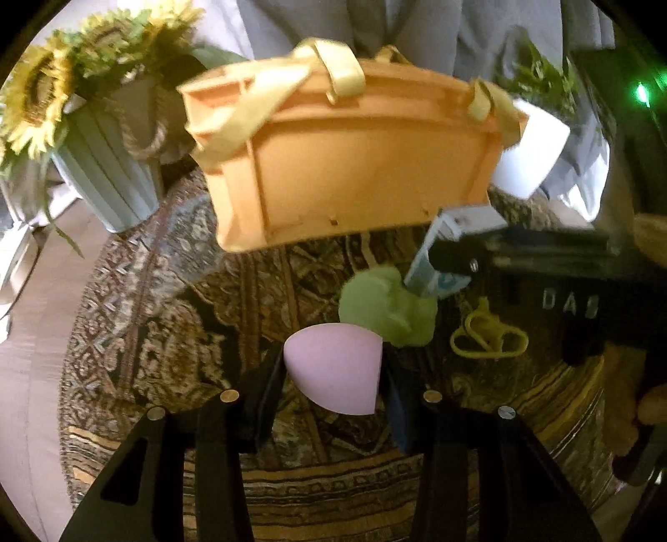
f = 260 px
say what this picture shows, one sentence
A black two-jaw gripper holds a rounded pink object above a patterned covering, with an orange basket, a green lump, a small box and some plants nearby.
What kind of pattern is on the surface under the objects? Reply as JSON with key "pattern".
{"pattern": "ornate woven rug-style motifs with striped borders"}
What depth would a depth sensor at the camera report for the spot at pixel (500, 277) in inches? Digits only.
2.9
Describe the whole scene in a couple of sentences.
Black gripper jaws are closed on a smooth pink piece over a richly patterned cloth or rug. Behind it are an orange container with gold ribbon handles, a green lumpy object, a light blue and white box and a yellow looped item. Sunflowers in a pale ribbed pot stand at the left, and a second black device with a green light comes in from the right.
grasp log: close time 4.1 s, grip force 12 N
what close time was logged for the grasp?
The logged close time was 4.1 s.
